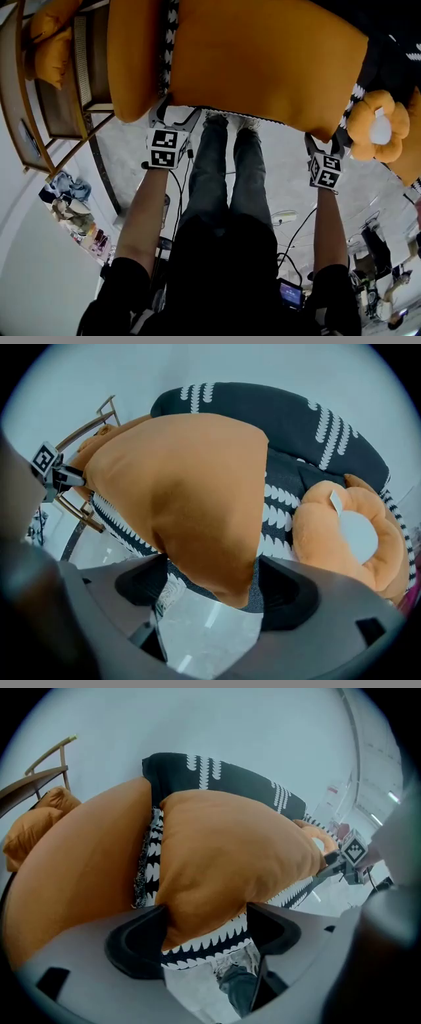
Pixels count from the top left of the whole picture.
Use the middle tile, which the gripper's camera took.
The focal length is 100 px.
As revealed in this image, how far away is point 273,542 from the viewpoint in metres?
0.151

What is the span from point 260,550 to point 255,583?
0.177 feet

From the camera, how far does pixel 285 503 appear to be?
7.57 inches

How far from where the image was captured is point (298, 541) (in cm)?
12.6

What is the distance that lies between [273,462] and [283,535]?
0.908ft

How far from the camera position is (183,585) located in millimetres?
148

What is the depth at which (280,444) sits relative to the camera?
335 mm

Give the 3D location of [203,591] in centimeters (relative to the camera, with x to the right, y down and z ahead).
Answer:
(-1.2, 13.8, 14.1)

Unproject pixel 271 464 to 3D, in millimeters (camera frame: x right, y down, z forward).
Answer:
(210, -157, 290)

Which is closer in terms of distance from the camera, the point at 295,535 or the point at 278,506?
the point at 295,535

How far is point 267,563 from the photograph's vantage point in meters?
0.066

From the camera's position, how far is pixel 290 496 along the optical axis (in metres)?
0.204

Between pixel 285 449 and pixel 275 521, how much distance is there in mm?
394

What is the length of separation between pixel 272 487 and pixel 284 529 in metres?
0.109

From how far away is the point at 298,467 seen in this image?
30.6 cm

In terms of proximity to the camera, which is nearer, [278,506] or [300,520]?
[300,520]
